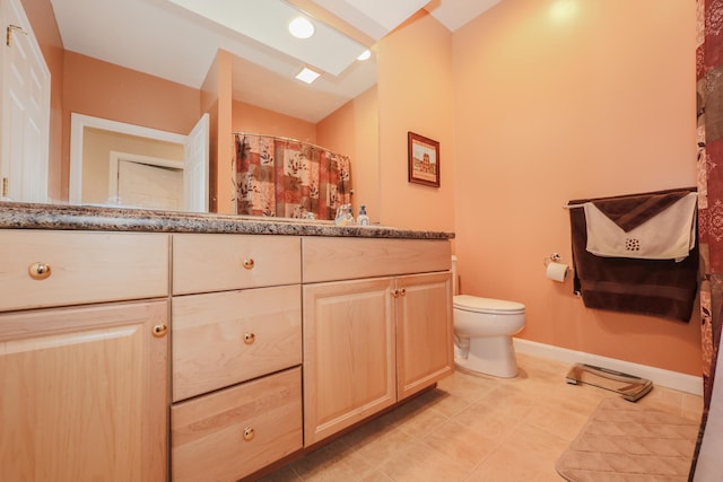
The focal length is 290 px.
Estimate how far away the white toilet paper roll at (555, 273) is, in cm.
183.8
